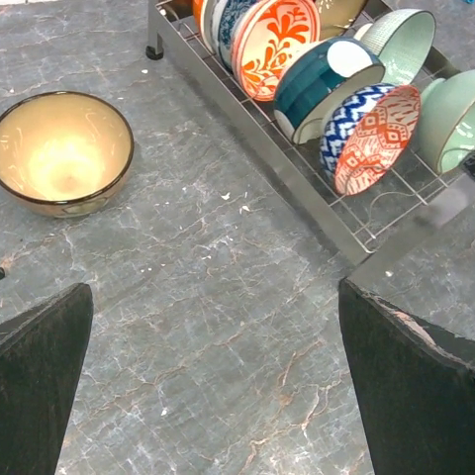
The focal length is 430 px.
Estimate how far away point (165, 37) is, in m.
0.492
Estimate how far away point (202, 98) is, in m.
0.529
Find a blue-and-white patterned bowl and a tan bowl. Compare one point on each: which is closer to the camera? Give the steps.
Blue-and-white patterned bowl: pixel (359, 103), depth ≈ 37.7 cm
Tan bowl: pixel (59, 143), depth ≈ 43.4 cm
Depths: 37.7 < 43.4
Closer: blue-and-white patterned bowl
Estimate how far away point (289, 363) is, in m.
0.398
